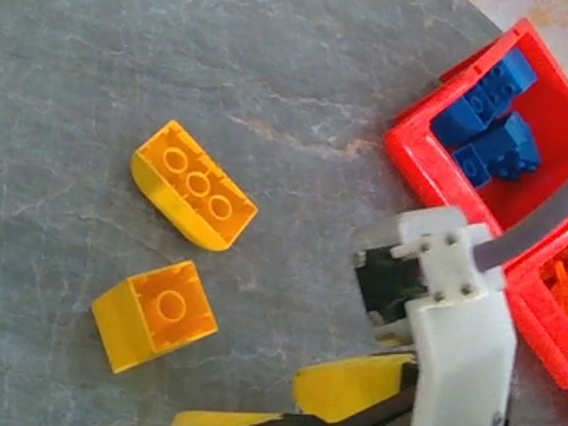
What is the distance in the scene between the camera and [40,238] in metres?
0.290

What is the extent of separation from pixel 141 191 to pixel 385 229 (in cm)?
16.2

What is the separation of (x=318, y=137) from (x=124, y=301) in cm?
20.2

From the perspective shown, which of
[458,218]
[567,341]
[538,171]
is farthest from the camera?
[538,171]

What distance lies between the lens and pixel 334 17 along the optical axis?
48.9 centimetres

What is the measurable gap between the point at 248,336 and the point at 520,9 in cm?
51.7

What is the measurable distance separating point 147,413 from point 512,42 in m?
0.367

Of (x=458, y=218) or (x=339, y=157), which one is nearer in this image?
(x=458, y=218)

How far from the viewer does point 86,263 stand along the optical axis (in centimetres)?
29.9

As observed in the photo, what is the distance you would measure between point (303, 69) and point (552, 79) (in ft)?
0.701

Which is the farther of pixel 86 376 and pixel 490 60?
pixel 490 60

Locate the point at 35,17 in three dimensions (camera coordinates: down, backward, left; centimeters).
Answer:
(-10.0, -32.9, 12.6)

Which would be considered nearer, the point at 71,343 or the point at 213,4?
the point at 71,343

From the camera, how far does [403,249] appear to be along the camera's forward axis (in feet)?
0.647

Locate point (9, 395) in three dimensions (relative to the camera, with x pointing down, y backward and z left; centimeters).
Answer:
(7.0, -26.0, 10.6)

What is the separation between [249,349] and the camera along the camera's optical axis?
33.5 cm

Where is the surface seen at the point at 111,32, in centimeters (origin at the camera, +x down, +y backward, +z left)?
(-9.9, -35.5, 9.5)

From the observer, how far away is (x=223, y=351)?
1.065 feet

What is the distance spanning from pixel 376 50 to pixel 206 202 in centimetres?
24.6

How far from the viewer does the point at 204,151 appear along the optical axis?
1.196 feet

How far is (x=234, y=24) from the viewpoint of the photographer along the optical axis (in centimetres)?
41.9

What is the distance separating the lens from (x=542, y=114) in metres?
0.532

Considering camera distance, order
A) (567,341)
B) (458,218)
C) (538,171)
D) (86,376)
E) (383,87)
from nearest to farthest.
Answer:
(458,218) < (86,376) < (567,341) < (383,87) < (538,171)
